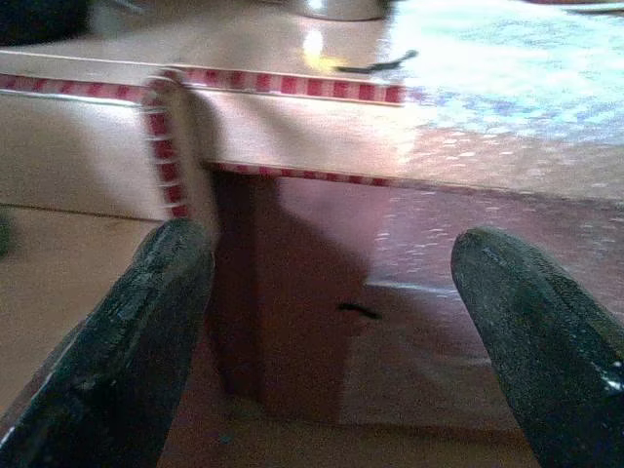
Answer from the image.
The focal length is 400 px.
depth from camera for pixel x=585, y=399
around 2.4 inches
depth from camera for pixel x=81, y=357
around 2.3 inches
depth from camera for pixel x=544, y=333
around 2.7 inches
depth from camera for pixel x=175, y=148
around 12.1 inches
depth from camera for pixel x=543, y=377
around 2.8 inches
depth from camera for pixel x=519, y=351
around 3.0 inches
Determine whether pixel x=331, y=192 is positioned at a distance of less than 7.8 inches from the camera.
no
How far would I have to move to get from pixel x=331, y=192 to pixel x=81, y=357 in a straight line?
around 14.1 inches
